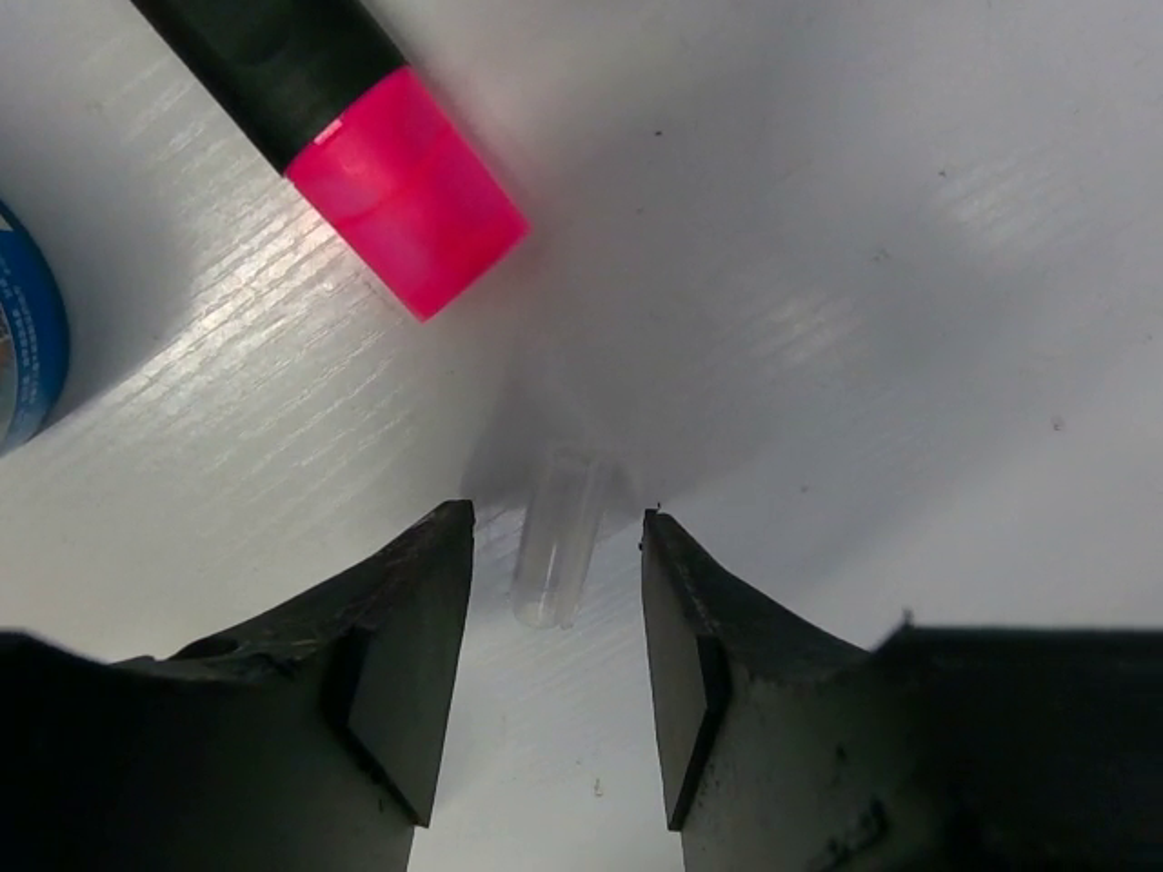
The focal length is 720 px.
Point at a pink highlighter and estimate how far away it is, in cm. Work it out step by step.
Location: (309, 73)
Endpoints: (275, 165), (402, 56)
Apparent size = √((402 − 275)² + (165 − 56)²) = 167 px
True size ≈ 2.6 cm
Distance = focal length × true size / apparent size = 720 × 2.6 / 167 = 11.2 cm
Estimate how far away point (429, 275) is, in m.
0.119
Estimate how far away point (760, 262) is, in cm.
13.9
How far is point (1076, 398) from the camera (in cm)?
15.9
